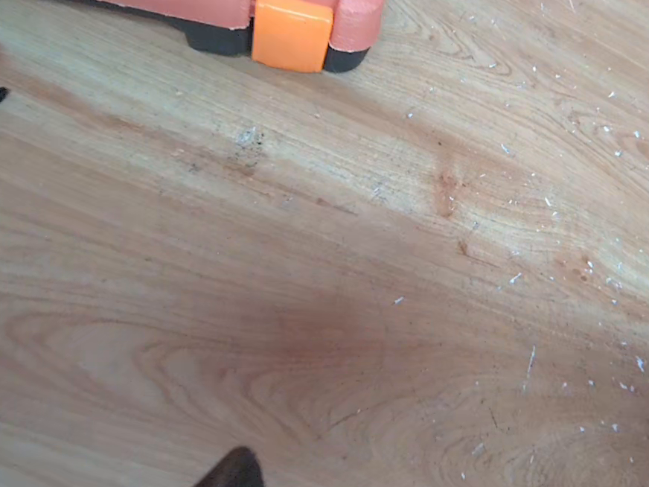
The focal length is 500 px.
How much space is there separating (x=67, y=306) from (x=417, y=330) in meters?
0.12

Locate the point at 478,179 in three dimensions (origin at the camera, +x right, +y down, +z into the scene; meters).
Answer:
(0.071, -0.028, 0.223)

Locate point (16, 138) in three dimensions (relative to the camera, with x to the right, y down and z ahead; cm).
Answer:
(-9.5, -3.3, 19.2)

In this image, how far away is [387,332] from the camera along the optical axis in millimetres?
208

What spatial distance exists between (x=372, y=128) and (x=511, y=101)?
75 millimetres

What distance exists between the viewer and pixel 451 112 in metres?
0.22

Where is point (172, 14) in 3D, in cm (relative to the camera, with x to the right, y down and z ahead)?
(-5.4, -8.0, 20.1)

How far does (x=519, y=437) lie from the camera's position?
215mm

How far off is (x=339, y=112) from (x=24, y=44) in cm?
10.5

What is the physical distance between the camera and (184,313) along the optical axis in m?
0.20

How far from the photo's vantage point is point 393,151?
215 millimetres

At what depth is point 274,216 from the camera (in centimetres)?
20.4

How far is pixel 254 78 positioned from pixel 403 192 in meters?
0.07

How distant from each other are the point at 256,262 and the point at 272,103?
2.30 inches

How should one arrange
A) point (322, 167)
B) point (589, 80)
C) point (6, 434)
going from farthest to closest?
1. point (589, 80)
2. point (322, 167)
3. point (6, 434)

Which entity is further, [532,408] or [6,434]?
[532,408]

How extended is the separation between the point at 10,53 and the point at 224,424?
0.443 feet

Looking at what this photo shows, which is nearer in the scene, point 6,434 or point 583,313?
point 6,434

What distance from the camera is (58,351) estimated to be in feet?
0.62

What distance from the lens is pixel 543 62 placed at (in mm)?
236

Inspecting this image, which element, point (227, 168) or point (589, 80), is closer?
point (227, 168)

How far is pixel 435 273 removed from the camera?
21.4 cm

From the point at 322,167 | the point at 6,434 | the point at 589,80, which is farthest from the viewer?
the point at 589,80
